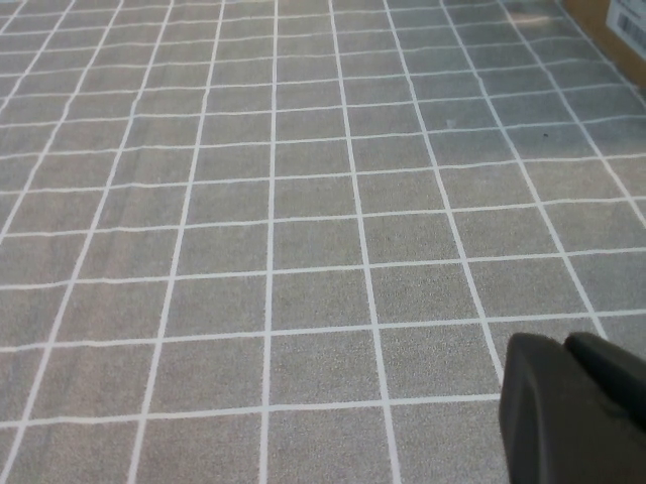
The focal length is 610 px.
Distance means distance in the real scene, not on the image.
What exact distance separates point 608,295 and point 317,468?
0.512ft

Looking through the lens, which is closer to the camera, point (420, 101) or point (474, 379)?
point (474, 379)

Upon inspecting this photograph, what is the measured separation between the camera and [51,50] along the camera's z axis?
0.511m

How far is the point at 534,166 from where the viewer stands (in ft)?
1.175

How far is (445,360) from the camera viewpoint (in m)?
0.263

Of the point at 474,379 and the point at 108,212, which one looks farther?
the point at 108,212

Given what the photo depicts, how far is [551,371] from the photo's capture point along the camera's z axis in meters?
0.093

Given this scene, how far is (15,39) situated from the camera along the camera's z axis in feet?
1.746

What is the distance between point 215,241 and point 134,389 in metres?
0.095

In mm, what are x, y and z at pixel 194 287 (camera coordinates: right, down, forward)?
(-62, 16, 304)

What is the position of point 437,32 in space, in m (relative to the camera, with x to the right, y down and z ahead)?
(0.095, -0.180, 0.497)

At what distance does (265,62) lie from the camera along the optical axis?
0.476 m

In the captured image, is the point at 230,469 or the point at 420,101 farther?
the point at 420,101

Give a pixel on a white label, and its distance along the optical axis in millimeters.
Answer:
(622, 21), 431 millimeters

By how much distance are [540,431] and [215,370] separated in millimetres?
207

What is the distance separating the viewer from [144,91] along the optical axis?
1.486 ft

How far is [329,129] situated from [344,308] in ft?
0.512

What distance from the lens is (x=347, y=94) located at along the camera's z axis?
1.421ft
